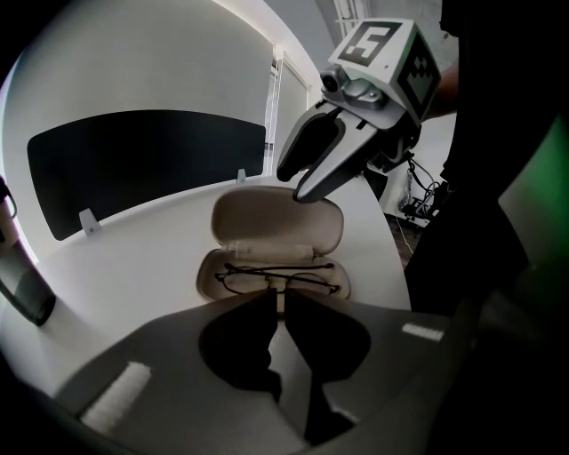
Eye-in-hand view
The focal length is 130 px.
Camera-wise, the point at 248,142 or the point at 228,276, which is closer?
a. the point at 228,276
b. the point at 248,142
a
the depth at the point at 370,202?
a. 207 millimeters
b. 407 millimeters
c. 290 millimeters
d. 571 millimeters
d
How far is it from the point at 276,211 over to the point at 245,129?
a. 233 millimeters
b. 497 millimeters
b
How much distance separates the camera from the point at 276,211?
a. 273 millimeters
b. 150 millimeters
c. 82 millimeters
b
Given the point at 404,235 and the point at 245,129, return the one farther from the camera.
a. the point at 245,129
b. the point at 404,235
b
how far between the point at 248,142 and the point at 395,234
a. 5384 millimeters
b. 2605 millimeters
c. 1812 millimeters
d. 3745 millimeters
b
